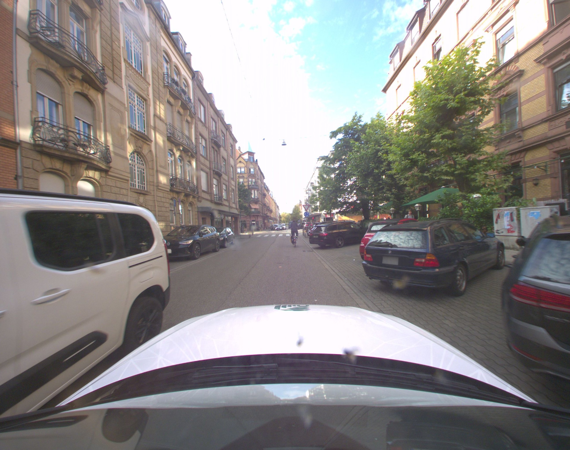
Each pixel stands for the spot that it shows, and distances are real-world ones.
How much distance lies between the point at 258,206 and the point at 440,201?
51.0m

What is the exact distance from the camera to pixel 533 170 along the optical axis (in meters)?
10.1

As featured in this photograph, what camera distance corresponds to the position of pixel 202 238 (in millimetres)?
10675

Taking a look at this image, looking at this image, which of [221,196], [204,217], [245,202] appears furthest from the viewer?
[245,202]

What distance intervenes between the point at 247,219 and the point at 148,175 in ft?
144

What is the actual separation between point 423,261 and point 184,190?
16.3 m

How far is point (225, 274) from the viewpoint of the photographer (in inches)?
263

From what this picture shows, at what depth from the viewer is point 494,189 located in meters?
9.94

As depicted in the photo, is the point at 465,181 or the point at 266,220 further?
the point at 266,220

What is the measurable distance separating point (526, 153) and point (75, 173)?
65.5 ft

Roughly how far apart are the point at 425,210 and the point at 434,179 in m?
8.77

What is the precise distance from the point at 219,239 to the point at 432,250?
448 inches

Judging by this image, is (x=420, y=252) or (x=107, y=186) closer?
(x=420, y=252)

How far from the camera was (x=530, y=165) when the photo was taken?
9361 mm

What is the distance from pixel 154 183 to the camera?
13.4 meters

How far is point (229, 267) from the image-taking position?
25.4ft

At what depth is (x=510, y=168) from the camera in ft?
37.1

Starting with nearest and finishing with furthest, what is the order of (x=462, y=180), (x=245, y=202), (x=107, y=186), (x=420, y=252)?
1. (x=420, y=252)
2. (x=107, y=186)
3. (x=462, y=180)
4. (x=245, y=202)

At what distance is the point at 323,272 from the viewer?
6555mm

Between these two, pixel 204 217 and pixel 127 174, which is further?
pixel 204 217

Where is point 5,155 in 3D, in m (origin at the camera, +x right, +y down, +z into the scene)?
(-8.44, -2.00, 6.36)

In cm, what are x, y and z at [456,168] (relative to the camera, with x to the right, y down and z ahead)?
(788, -255, 1001)

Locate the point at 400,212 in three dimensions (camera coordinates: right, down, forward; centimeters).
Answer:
(869, -87, 1668)
